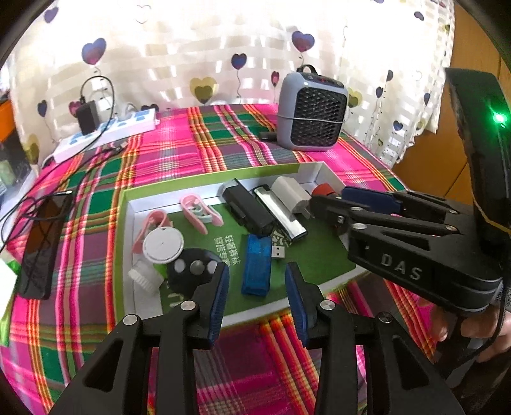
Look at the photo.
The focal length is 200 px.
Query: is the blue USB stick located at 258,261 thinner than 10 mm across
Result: Nope
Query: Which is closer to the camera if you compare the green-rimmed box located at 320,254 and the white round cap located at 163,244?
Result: The white round cap
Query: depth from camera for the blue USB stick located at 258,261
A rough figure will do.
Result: 157 mm
